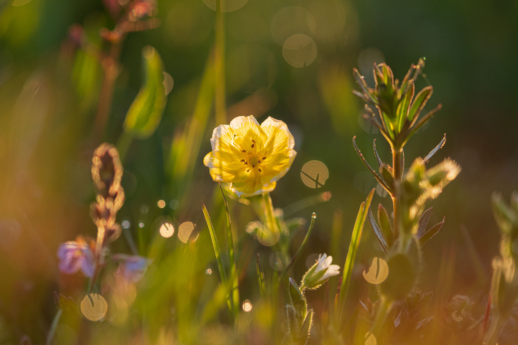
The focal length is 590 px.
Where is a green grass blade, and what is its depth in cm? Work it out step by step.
Pixel: (231, 258)
Opposite edges: (220, 183), (237, 313)
Size in the image = √((237 - 220)² + (313 - 183)²) = 131 px
Physical size ≈ 2.6 cm
Distance = focal length × physical size / size in the image = 590 × 2.6 / 131 = 11.7 cm
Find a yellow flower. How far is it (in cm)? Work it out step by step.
Pixel: (251, 154)
Opposite edges: (207, 166), (294, 142)
Size in the image = √((294 - 207)² + (166 - 142)²) = 90 px
Physical size ≈ 2.0 cm
Distance = focal length × physical size / size in the image = 590 × 2.0 / 90 = 13.1 cm
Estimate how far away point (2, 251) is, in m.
0.148
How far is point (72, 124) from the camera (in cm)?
20.4
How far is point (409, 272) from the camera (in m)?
0.091
